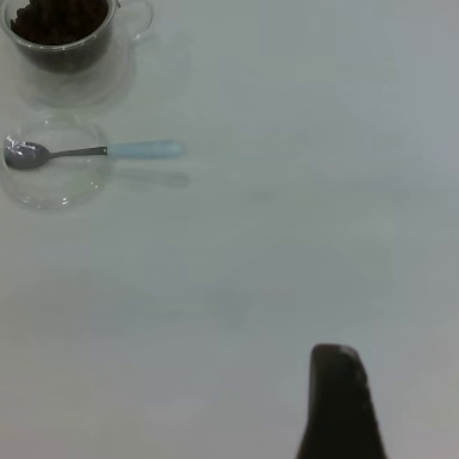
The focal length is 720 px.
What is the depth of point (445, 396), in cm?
46.6
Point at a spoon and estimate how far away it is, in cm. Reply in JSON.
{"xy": [24, 155], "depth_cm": 56.2}
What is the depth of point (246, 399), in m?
0.467
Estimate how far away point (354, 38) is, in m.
0.628
